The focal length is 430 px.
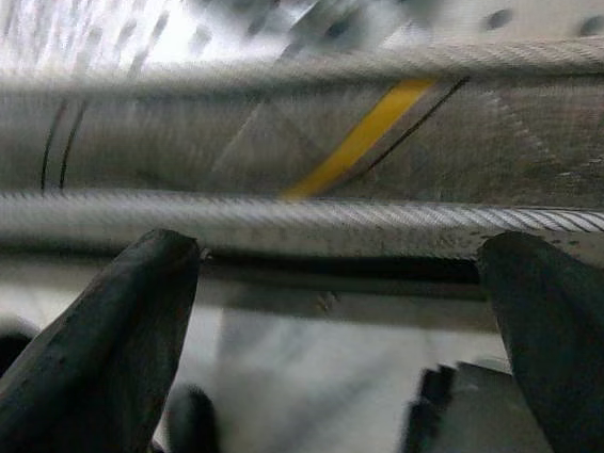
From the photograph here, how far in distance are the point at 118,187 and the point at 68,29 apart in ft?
0.23

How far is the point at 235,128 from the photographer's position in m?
0.17

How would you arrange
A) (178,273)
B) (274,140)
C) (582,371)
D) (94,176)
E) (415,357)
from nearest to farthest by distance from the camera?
(582,371), (178,273), (274,140), (94,176), (415,357)

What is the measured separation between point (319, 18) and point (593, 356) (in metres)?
0.13

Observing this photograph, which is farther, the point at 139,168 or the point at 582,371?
the point at 139,168

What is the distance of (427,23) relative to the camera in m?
0.14

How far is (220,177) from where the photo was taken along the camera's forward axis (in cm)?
18.6

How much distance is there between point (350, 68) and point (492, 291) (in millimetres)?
87

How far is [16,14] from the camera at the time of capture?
0.20 meters

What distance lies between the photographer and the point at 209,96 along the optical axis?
0.534 ft

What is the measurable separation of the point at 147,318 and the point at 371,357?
1.693 feet

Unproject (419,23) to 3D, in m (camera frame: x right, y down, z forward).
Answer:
(0.039, -0.067, 0.142)

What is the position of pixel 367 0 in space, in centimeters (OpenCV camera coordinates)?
(2.3, -7.8, 14.7)

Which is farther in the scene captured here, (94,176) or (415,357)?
(415,357)

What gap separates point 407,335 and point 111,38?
47.1 cm

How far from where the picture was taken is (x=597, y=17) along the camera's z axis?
127 mm

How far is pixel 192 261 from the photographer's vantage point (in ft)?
0.32

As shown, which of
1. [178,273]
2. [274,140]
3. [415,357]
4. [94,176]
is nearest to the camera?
[178,273]

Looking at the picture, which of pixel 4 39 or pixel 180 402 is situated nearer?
pixel 4 39

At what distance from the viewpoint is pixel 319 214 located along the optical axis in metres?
0.19

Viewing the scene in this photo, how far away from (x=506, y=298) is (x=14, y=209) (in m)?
0.25

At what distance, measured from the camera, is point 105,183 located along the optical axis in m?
0.21

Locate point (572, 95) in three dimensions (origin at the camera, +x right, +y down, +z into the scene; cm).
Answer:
(8.2, -4.0, 12.9)
